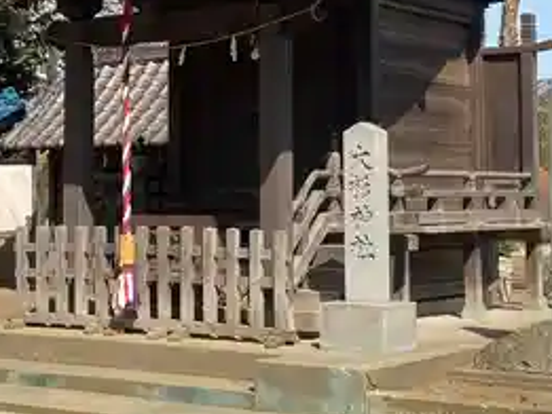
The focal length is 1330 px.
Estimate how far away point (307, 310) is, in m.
11.211
